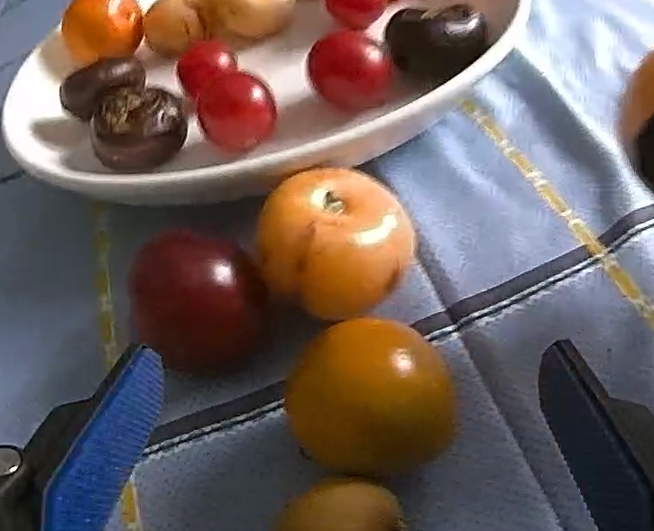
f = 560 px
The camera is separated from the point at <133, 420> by 10.2 cm.
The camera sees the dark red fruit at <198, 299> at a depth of 13.9 cm.
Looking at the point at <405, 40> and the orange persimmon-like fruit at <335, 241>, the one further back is the point at <405, 40>.
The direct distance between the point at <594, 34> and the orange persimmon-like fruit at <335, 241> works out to 19.7 cm.
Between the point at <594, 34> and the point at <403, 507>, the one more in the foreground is the point at <403, 507>.
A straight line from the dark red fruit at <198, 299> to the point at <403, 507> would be 7.3 cm long.
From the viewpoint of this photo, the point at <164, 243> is 14.6 cm away.
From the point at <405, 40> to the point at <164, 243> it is 12.5 cm.
